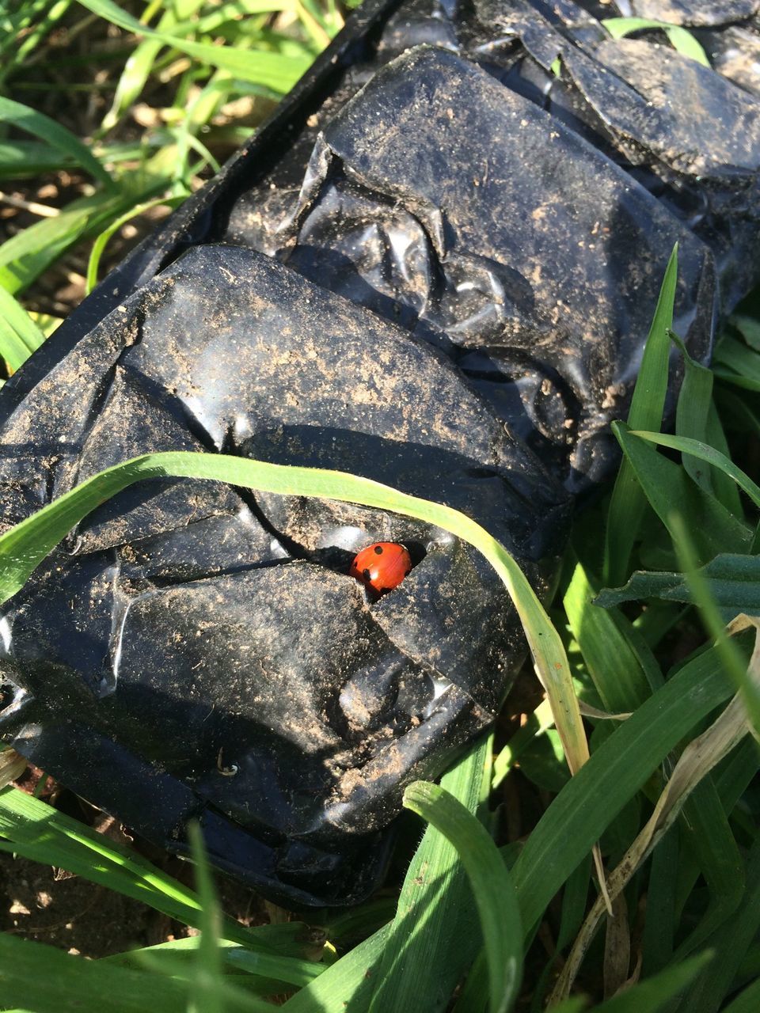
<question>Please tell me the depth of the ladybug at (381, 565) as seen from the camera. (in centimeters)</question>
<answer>16.0</answer>
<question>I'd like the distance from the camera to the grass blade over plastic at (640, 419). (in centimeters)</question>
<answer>17.8</answer>
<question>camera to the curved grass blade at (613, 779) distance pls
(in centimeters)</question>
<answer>15.5</answer>
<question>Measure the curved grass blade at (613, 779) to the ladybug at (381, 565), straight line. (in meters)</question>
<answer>0.036</answer>
